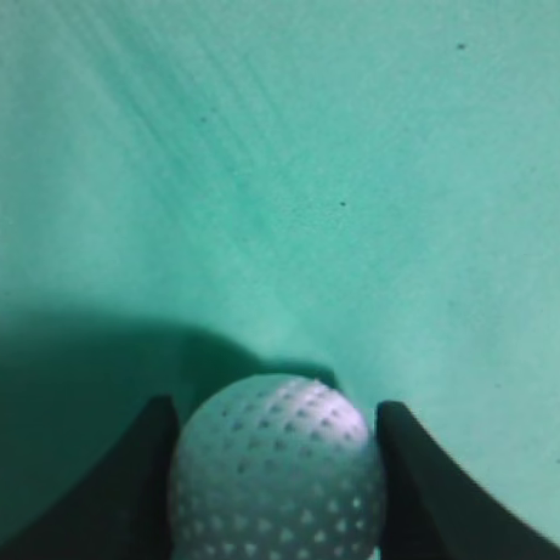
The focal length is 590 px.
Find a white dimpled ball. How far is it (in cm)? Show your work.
Pixel: (277, 497)
Opposite edges: (170, 479), (383, 479)
Apparent size = 383 - 170 = 213 px
Real size ≈ 3.5 cm
Distance from the camera = focal length * real size / apparent size = 590 * 3.5 / 213 = 9.7 cm
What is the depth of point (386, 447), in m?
0.100
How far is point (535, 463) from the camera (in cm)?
12.7
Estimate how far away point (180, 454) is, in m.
0.098
